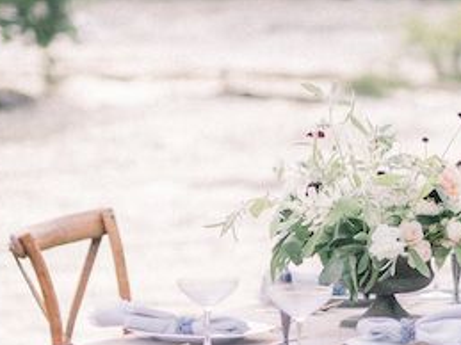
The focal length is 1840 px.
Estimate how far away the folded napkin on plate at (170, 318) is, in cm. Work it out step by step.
Edge pixels: (93, 312), (247, 332)
Actual size ≈ 29.2 cm
Apparent size = √((247 - 93)² + (332 - 312)²) = 155 px
Depth = focal length × actual size / apparent size = 1840 × 29.2 / 155 = 346.6 cm
